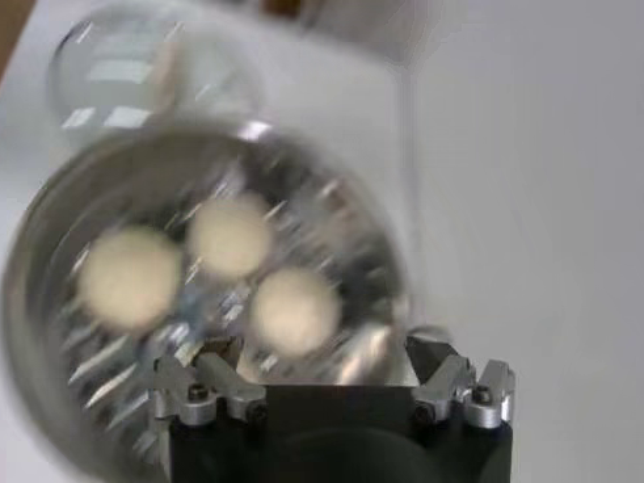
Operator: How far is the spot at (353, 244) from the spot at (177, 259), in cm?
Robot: About 15.5 cm
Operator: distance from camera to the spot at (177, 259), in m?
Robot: About 0.344 m
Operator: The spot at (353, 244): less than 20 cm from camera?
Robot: No
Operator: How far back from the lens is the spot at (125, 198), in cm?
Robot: About 38.0 cm
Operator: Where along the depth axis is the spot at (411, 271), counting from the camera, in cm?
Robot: About 64.5 cm
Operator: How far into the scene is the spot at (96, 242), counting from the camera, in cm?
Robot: About 32.4 cm
